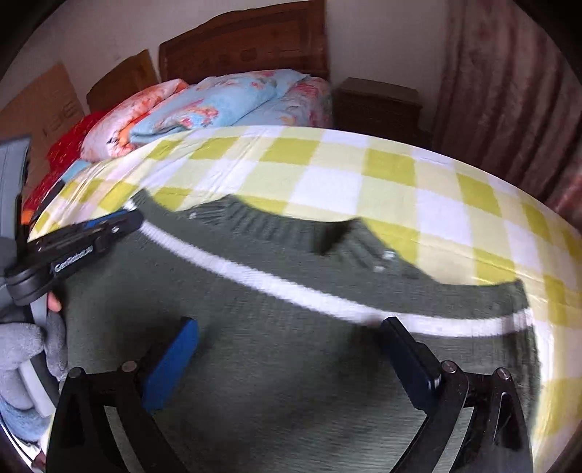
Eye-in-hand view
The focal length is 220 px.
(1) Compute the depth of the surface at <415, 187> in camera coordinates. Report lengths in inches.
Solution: The camera is separated from the surface at <415, 187> by 7.4 in.
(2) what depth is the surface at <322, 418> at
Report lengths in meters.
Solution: The camera is separated from the surface at <322, 418> by 0.083 m.
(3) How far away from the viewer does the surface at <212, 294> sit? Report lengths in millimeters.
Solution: The range from the camera to the surface at <212, 294> is 132 mm.
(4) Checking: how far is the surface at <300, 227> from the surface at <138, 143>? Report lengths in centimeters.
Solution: The segment joining the surface at <300, 227> and the surface at <138, 143> has a length of 100.6 cm.
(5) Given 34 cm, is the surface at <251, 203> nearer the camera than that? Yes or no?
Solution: yes
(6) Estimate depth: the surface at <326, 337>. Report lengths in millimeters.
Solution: The surface at <326, 337> is at a depth of 108 mm.
